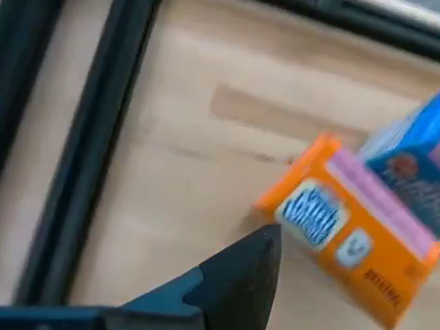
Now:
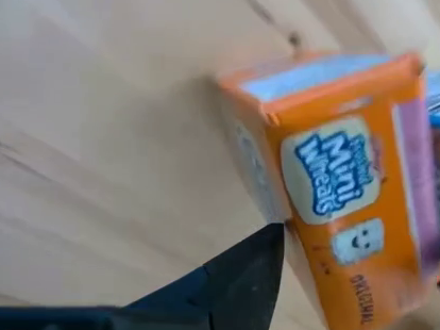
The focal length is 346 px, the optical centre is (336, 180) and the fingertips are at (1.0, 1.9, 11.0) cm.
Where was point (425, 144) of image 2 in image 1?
[357, 170]
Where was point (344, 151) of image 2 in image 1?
[311, 201]
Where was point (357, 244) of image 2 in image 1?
[353, 251]
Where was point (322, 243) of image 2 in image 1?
[330, 261]
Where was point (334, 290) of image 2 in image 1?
[360, 290]
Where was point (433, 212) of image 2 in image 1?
[400, 206]
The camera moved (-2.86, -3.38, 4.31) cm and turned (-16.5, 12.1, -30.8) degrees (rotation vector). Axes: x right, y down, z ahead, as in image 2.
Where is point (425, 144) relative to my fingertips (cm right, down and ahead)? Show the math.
Match in image 1: (357, 170)
Lens distortion: small
Without the rotation = (357, 170) rotated by (16.5, -12.1, 30.8) degrees = (316, 64)
Disparity in x = 316 - 425 = -109 px
Pixels from centre = 316 - 336 = -20 px
Depth = (focal length × move right - pixels from centre × move ahead) / disparity = (346 × (-2.86) - (-20) × 4.31) / (-109) = (-989.56 - (-86.2)) / (-109) = -903.36 / (-109) = 8.3 cm
Right of the camera = (x - centre x) × depth / focal length = (425 - 336) × 8.3 / 346 = 2.1 cm
Down from the camera = (y - centre y) × depth / focal length = (144 - 180) × 8.3 / 346 = -0.9 cm
Offset = (right, down, depth) - fingertips = (2.1, -0.9, 8.3) - (1.0, 1.9, 11.0) = (1.1, -2.8, -2.7) cm
If I closed now, would that point be between the fingertips? no
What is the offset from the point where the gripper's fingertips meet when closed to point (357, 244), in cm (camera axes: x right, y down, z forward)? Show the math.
Match in image 1: (353, 251)
Lens distortion: small
Without the rotation = (353, 251) rotated by (16.5, -12.1, 30.8) degrees = (270, 134)
Disparity in y = 134 - 244 = -110 px
Pixels from centre = 134 - 180 = -46 px
Depth = (focal length × move down - pixels from centre × move ahead) / disparity = (346 × (-3.38) - (-46) × 4.31) / (-110) = (-1169.48 - (-198.26)) / (-110) = -971.22 / (-110) = 8.8 cm
Right of the camera = (x - centre x) × depth / focal length = (357 - 336) × 8.8 / 346 = 0.5 cm
Down from the camera = (y - centre y) × depth / focal length = (244 - 180) × 8.8 / 346 = 1.6 cm
Offset = (right, down, depth) - fingertips = (0.5, 1.6, 8.8) - (1.0, 1.9, 11.0) = (-0.5, -0.3, -2.2) cm
If I closed now, would that point be between the fingertips? yes
